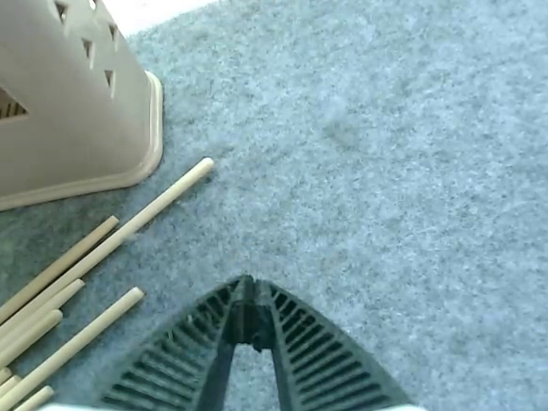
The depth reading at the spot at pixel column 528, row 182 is 17.6 centimeters.
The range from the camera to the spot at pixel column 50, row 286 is 18.8 centimeters.
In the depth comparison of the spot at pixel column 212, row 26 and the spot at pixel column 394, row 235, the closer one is the spot at pixel column 394, row 235.
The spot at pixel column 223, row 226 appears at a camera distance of 19.1 centimeters.
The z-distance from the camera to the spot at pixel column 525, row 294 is 15.8 centimeters.
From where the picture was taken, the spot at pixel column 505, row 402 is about 14.3 centimeters away.
